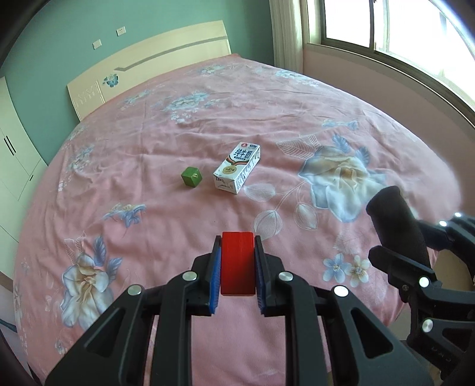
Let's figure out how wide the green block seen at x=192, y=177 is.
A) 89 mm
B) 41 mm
B)
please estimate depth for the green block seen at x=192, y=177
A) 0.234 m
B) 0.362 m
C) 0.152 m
B)
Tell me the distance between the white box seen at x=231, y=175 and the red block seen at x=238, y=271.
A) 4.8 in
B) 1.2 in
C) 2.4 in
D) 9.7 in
D)
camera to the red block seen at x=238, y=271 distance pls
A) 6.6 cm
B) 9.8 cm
B)
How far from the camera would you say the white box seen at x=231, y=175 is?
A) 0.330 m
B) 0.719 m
A)
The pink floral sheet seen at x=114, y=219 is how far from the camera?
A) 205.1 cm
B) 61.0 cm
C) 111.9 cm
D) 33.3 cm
D)
